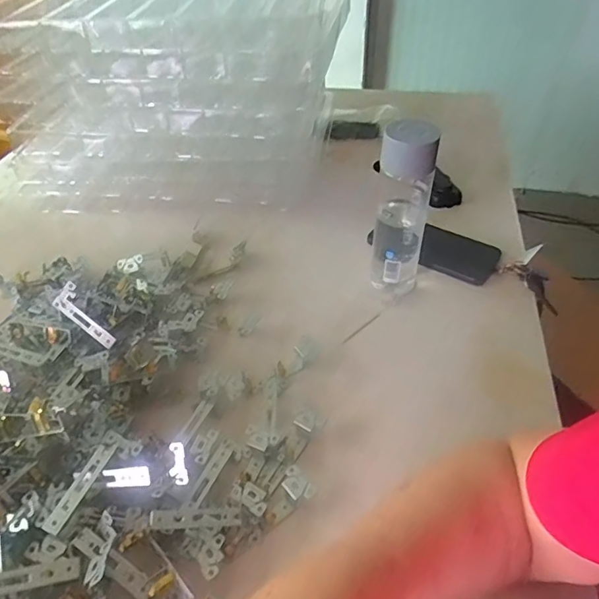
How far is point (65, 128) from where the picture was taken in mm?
660

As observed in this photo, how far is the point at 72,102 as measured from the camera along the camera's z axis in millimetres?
629

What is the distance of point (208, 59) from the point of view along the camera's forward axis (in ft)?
1.861

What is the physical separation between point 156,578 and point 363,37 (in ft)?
5.912

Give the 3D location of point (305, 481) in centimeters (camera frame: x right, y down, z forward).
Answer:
(0.5, 15.3, 40.5)

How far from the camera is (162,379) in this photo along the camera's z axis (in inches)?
19.45

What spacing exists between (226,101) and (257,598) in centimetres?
54.4

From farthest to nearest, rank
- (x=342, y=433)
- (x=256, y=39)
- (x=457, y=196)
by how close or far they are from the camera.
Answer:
1. (x=457, y=196)
2. (x=256, y=39)
3. (x=342, y=433)

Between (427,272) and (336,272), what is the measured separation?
0.389ft

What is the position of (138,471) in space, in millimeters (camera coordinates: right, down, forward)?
(-125, 133, 373)

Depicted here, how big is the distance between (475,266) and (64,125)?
1.967 ft

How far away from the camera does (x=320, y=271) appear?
0.648 meters

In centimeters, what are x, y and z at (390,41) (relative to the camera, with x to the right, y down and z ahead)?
(36.2, -102.9, 192.5)

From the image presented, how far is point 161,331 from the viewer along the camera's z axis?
518 millimetres

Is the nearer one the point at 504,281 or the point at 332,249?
the point at 504,281

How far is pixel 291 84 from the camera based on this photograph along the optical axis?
58.5 centimetres

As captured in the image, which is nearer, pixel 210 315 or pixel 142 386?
pixel 142 386

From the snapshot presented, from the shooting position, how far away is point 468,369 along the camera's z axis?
1.708ft

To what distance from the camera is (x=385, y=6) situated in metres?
1.755

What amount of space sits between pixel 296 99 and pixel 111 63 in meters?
0.228

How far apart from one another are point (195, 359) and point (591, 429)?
382 mm

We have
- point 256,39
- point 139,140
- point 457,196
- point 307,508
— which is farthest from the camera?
point 457,196

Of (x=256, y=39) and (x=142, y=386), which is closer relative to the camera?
(x=142, y=386)
